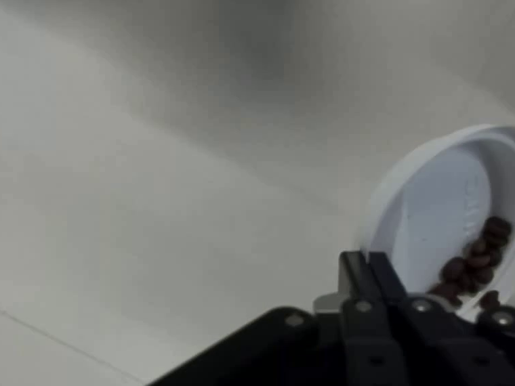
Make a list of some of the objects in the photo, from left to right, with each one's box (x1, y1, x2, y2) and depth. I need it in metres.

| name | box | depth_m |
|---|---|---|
| brown coffee bean | [430, 283, 462, 307] | 0.197 |
| brown coffee bean | [441, 257, 466, 282] | 0.195 |
| brown coffee bean | [457, 273, 478, 293] | 0.196 |
| brown coffee bean | [472, 267, 494, 284] | 0.196 |
| brown coffee bean | [484, 216, 512, 237] | 0.194 |

